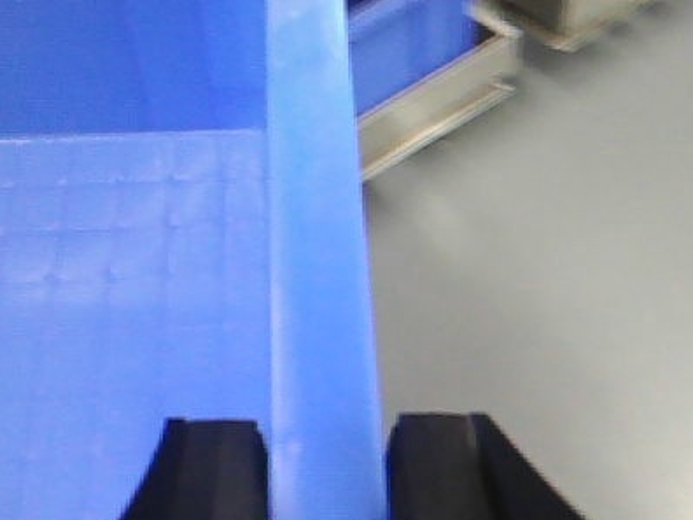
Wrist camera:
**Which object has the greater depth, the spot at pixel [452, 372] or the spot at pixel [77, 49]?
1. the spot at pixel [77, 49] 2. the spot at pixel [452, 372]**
2. the spot at pixel [452, 372]

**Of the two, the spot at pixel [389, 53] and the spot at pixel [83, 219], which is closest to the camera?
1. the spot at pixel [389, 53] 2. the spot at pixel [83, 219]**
2. the spot at pixel [83, 219]

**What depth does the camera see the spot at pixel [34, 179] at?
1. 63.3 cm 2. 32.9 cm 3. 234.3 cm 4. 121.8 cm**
2. 32.9 cm

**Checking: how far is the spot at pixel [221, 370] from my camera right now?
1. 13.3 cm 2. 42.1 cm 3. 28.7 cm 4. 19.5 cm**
3. 28.7 cm

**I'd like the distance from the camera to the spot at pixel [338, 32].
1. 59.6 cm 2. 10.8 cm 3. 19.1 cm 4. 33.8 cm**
3. 19.1 cm

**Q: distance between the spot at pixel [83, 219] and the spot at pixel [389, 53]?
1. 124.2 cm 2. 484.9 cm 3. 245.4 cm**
1. 124.2 cm

